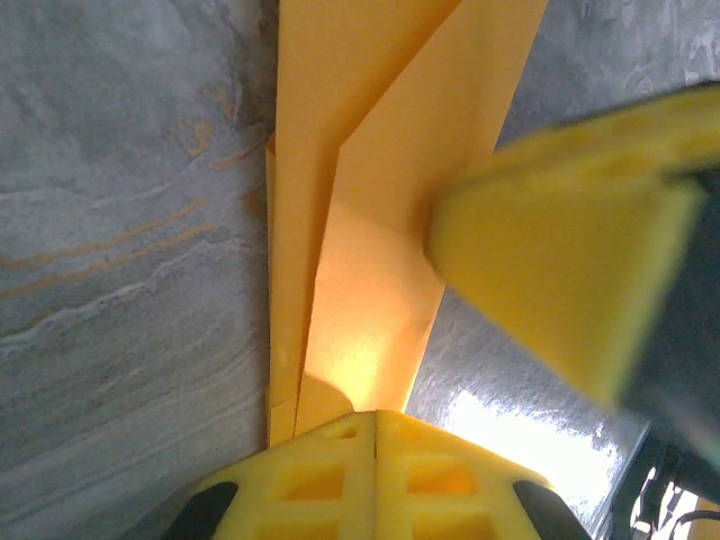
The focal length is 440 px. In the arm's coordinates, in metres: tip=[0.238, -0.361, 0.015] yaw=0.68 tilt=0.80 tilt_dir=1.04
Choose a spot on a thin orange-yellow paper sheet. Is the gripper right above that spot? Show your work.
Thin orange-yellow paper sheet: pixel (439, 117)
Going straight down, the gripper lands at: (362, 431)
Gap right in the image ≈ 0.017 m
Gap up in the image ≈ 0.065 m
Image right, in the arm's axes = (cos(yaw), sin(yaw)) = (cos(0.68), sin(0.68)) = (0.778, 0.629)
Image up, in the arm's axes = (-sin(yaw), cos(yaw)) = (-0.629, 0.778)
Move = gap right * image right + gap up * image up = 0.017 * (0.778, 0.629) + 0.065 * (-0.629, 0.778) = (-0.028, 0.061) m
Target = tip + move = (0.238, -0.361) + (-0.028, 0.061) = (0.210, -0.300) m
Distance to move = sqrt((-0.028)^2 + 0.061^2) = 0.067 m
Lined up (within 0.02 m)? 0.067 >= 0.02, so no
